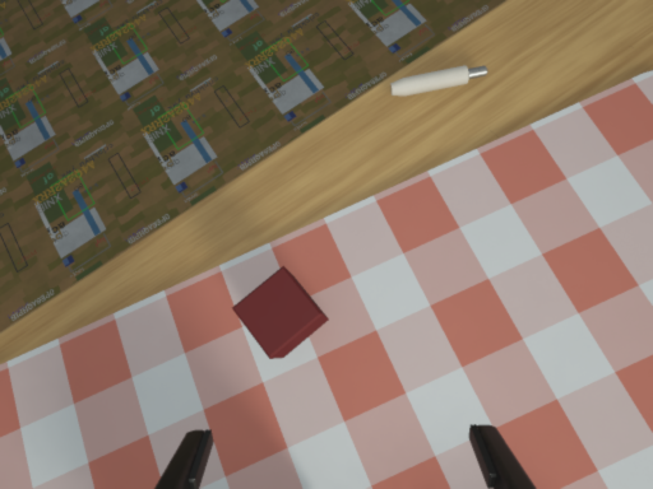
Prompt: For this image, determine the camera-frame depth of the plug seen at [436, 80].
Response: about 21.7 cm

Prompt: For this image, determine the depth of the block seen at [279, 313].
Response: about 16.9 cm

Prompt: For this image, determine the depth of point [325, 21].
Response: about 110.0 cm

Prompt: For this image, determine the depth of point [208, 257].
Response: about 21.4 cm

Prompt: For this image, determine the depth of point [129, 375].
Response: about 19.9 cm

